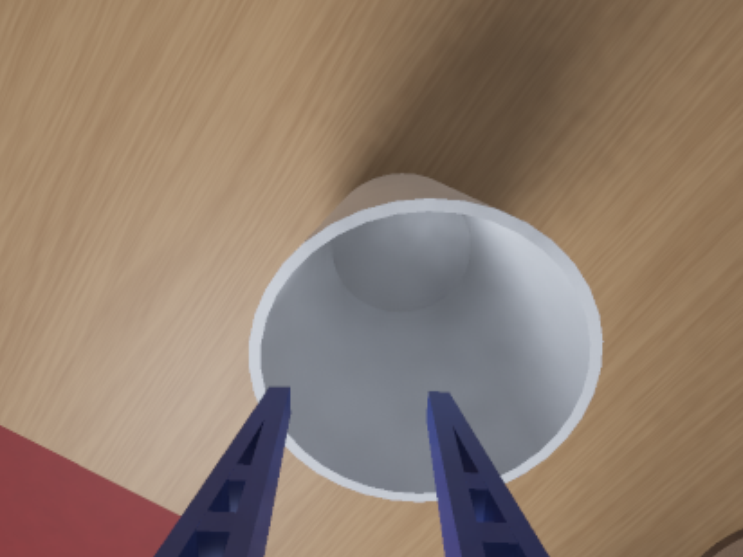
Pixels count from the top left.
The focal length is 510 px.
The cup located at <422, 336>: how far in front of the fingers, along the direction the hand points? 8.9 centimetres
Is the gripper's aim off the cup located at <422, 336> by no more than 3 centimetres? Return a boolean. false
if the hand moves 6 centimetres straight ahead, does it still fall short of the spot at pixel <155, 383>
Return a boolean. true
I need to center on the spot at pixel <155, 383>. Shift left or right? left
